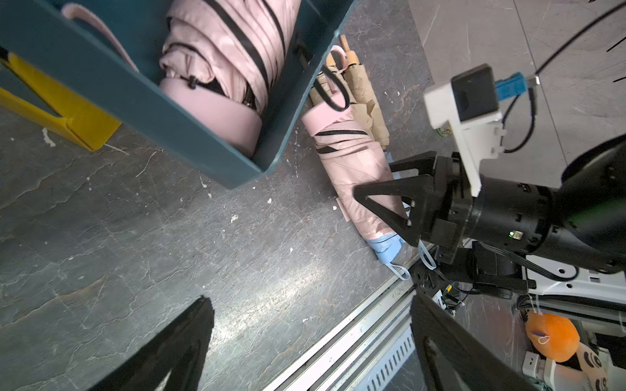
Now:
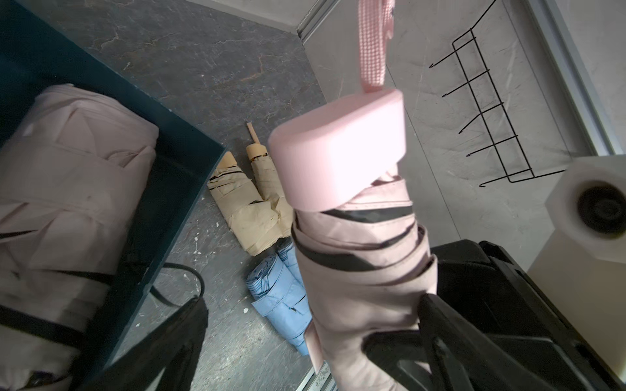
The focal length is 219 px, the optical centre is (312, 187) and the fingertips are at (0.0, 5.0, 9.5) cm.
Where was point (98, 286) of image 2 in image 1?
[282, 53]
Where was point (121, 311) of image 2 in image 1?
[294, 87]
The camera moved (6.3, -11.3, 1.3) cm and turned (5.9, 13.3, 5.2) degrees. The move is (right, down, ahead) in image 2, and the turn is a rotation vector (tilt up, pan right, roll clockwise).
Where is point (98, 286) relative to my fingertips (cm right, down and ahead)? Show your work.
In image 1: (282, 53)
Lens distortion: small, but non-square pixels can throw off triangulation
Estimated depth ≈ 12.2 cm
Right of the camera ≈ -11.9 cm
Down from the camera ≈ 5.2 cm
From the fingertips = (right, down, depth) - fingertips = (-11.9, 5.2, 12.2) - (0.0, 5.0, 9.5) = (-11.9, 0.2, 2.7) cm
Between the fingers? no
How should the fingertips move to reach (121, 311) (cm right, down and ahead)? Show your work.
In image 1: (294, 87)
Lens distortion: small, but non-square pixels can throw off triangulation
Estimated depth ≈ 13.2 cm
Right of the camera ≈ -11.5 cm
Down from the camera ≈ 7.1 cm
From the fingertips = (right, down, depth) - fingertips = (-11.5, 7.1, 13.2) - (0.0, 5.0, 9.5) = (-11.5, 2.1, 3.7) cm
Between the fingers? no
